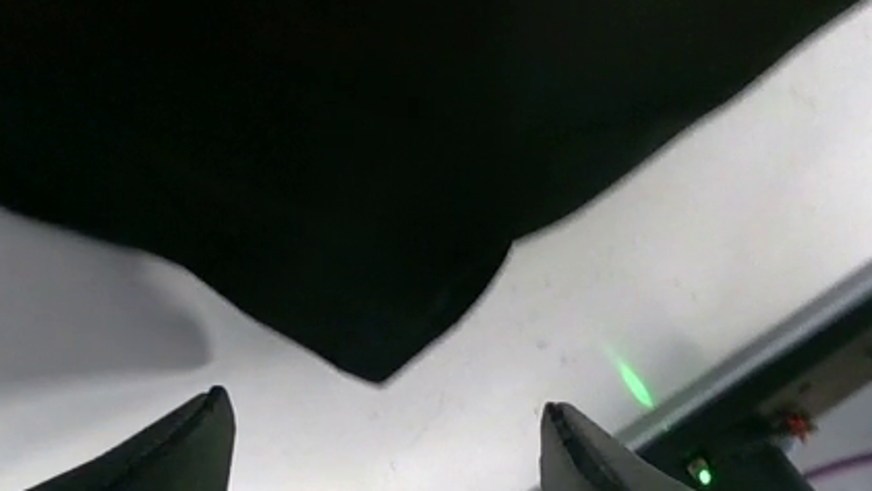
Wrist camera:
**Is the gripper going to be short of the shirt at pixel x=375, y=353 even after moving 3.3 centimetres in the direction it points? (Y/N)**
N

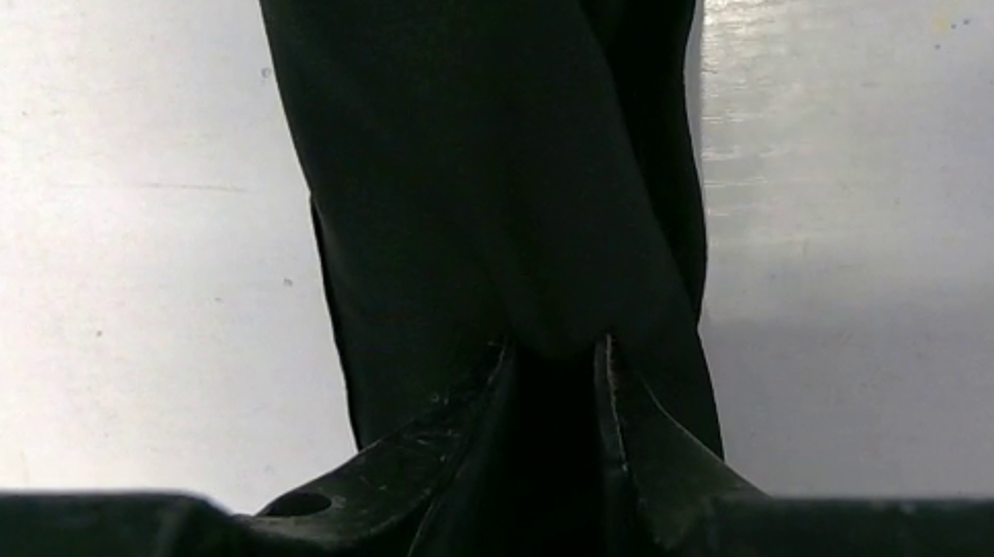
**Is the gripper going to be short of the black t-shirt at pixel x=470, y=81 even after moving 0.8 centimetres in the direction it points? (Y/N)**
Y

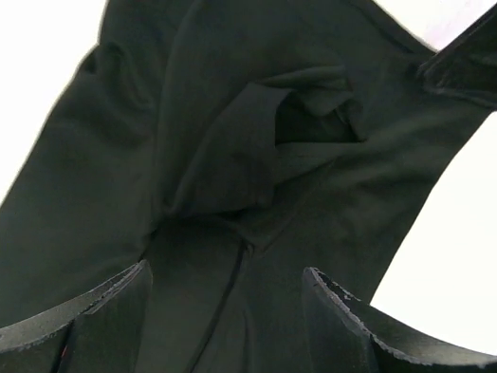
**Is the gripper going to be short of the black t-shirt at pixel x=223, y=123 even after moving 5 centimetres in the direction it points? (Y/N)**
Y

